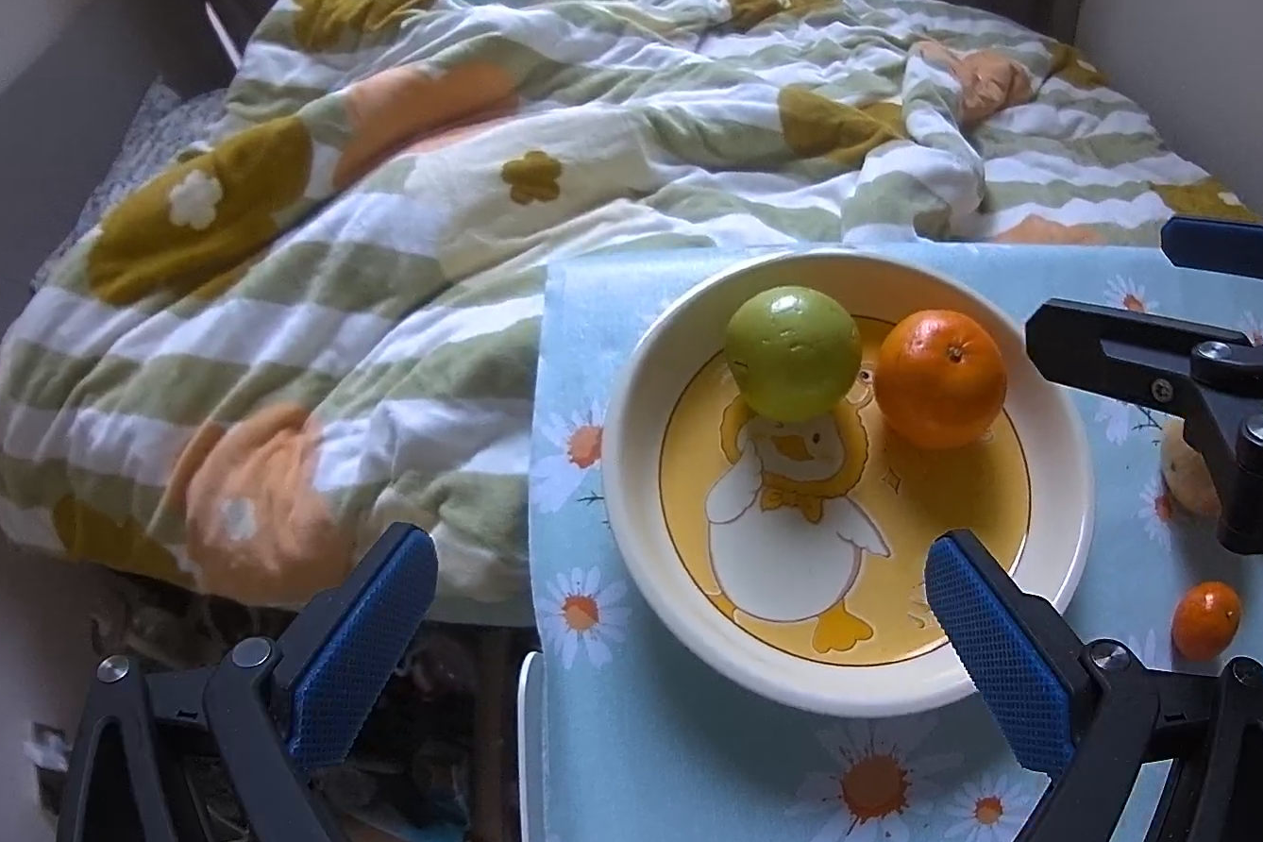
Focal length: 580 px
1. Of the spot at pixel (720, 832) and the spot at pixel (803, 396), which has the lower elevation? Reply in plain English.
Of the spot at pixel (720, 832) and the spot at pixel (803, 396), the spot at pixel (720, 832) is lower.
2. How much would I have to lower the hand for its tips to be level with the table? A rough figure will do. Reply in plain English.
The tool tip's height over the table is 10 centimetres.
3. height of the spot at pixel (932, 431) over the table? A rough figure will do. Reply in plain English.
Measured up from the table, the spot at pixel (932, 431) is at 3 centimetres.
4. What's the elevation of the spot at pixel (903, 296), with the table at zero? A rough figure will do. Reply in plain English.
The spot at pixel (903, 296) is 3 centimetres above the table.
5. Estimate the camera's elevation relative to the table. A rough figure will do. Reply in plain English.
The camera is 22 centimetres above the table.
